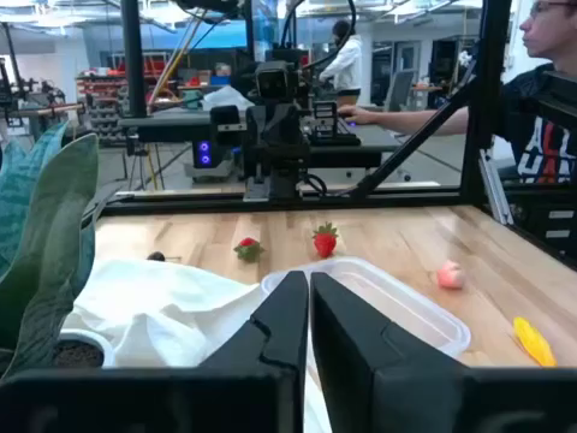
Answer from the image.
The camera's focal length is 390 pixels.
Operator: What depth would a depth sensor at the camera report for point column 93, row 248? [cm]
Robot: 24.6
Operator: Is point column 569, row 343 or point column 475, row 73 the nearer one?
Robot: point column 569, row 343
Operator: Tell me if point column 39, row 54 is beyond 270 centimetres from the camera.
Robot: Yep
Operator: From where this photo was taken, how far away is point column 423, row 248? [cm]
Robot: 58.7
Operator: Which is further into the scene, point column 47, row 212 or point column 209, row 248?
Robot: point column 209, row 248
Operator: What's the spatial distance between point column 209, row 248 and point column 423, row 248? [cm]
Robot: 32.3
